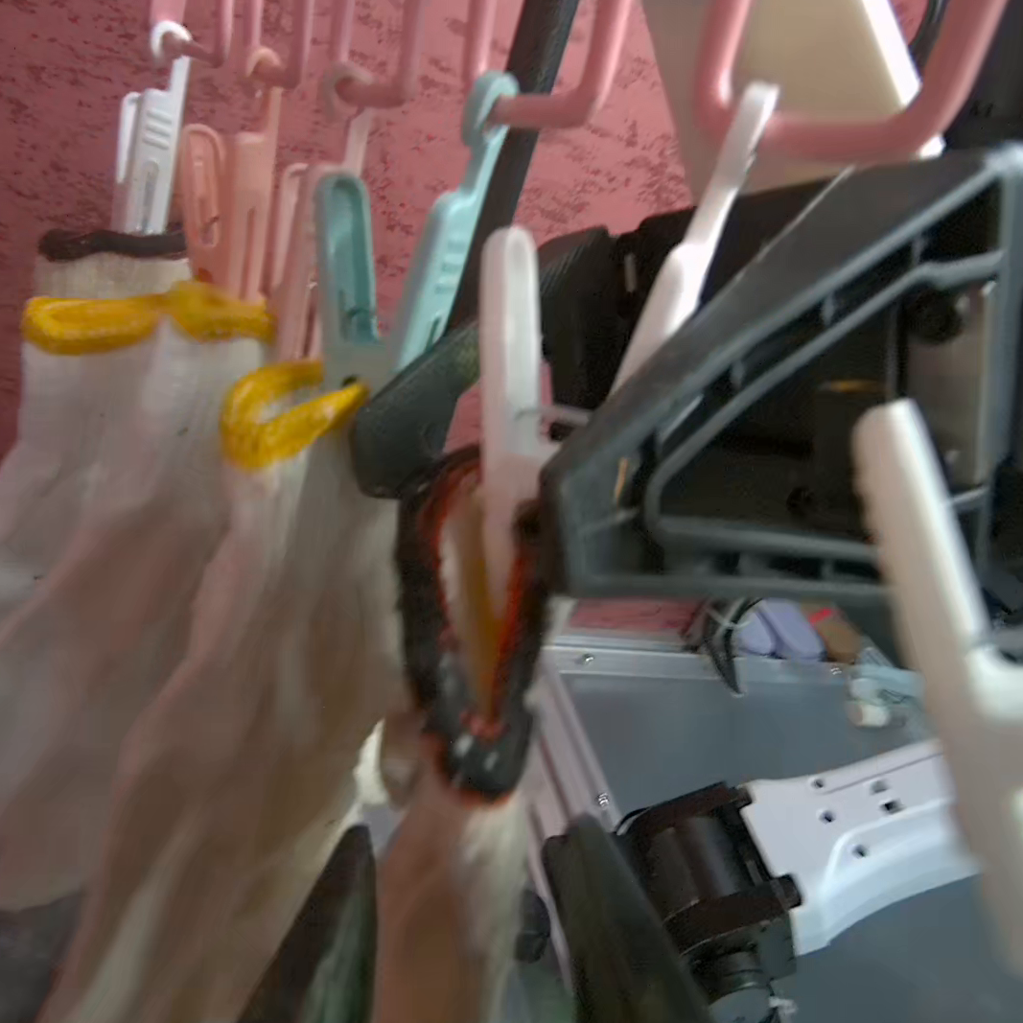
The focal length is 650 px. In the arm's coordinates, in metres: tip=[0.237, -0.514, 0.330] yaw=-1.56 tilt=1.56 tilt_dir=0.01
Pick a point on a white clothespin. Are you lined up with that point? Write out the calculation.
White clothespin: pixel (504, 362)
Where the gripper would land if lowered straight down: (472, 850)
Error right in the picture ≈ -0.013 m (measured in the arm's xy plane; from this camera angle, the point appears right of the landing spot)
Error up in the picture ≈ 0.025 m
Picture right, in the arm's axes = (cos(yaw), sin(yaw)) = (cos(-1.56), sin(-1.56)) = (0.011, -1.000)
Picture up, in the arm's axes = (-sin(yaw), cos(yaw)) = (1.000, 0.011)
Move = error right × picture right + error up × picture up = -0.013 × (0.011, -1.000) + 0.025 × (1.000, 0.011) = (0.025, 0.013) m
New position = tip + move = (0.237, -0.514) + (0.025, 0.013) = (0.262, -0.501) m
Distance to move = √(0.025² + 0.013²) = 0.028 m
Lined up (within 0.02 m)? 0.028 ≥ 0.02, so no
